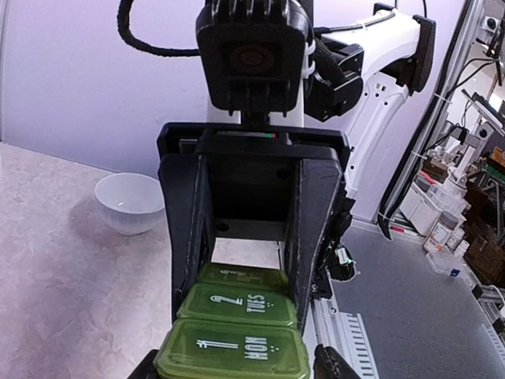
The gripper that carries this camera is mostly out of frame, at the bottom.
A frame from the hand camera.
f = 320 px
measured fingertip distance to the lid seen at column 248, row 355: 2 centimetres
